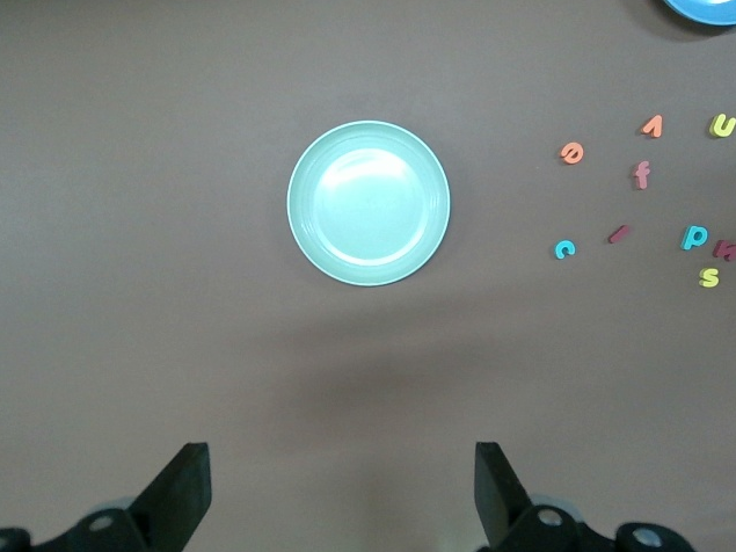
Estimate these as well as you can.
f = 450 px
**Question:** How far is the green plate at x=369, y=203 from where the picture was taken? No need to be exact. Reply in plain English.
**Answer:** It's 57 cm away.

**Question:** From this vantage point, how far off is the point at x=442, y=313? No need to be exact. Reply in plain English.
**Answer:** 59 cm, roughly.

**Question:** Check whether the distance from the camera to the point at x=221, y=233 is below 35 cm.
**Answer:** No

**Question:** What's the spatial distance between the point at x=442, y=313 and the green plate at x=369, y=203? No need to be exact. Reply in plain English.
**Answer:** roughly 17 cm

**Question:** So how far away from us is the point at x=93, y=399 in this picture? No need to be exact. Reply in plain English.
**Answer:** Approximately 62 cm.

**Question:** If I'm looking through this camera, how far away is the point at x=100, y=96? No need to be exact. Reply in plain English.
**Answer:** 56 cm.

